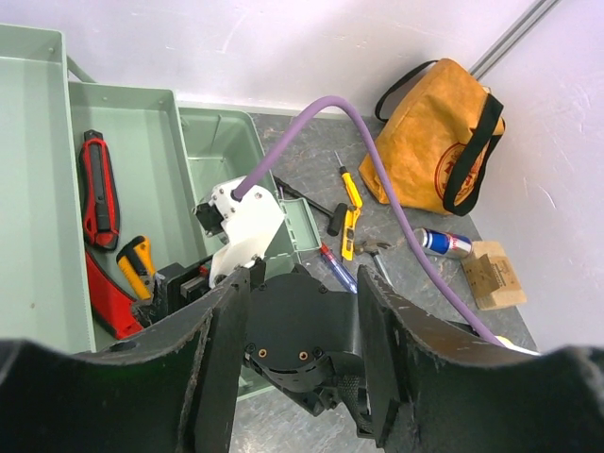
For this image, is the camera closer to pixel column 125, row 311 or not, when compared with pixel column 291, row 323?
nope
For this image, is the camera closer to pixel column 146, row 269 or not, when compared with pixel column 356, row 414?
nope
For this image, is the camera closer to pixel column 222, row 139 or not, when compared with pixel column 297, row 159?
yep
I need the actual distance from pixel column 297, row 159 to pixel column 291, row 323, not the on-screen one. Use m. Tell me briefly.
distance from pixel column 297, row 159 to pixel column 291, row 323 is roughly 0.607 m
